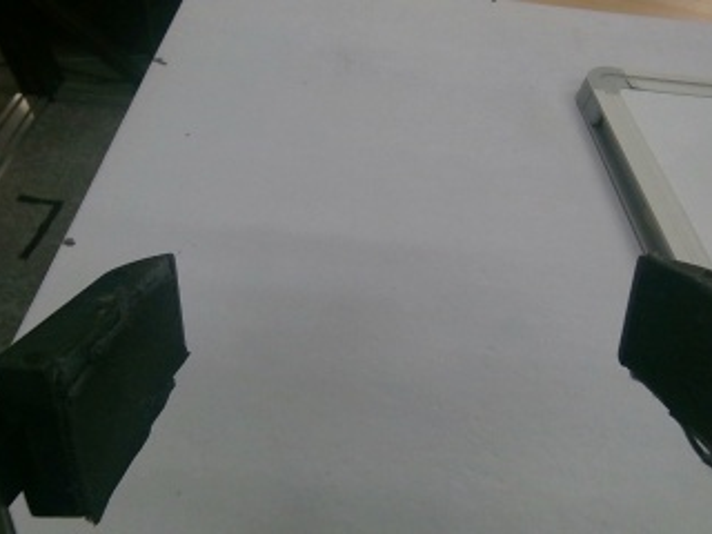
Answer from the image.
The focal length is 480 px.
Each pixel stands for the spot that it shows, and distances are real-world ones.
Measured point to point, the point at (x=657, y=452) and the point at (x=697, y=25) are 36 cm apart.
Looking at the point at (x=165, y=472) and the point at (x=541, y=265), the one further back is the point at (x=541, y=265).
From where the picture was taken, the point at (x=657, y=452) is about 15 cm away.
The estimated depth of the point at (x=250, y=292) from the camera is 17 cm.
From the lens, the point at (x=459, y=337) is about 17 cm away.
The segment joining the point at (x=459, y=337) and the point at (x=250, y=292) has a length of 8 cm.
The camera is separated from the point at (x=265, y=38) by 28 cm.
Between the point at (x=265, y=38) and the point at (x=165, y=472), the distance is 24 cm.
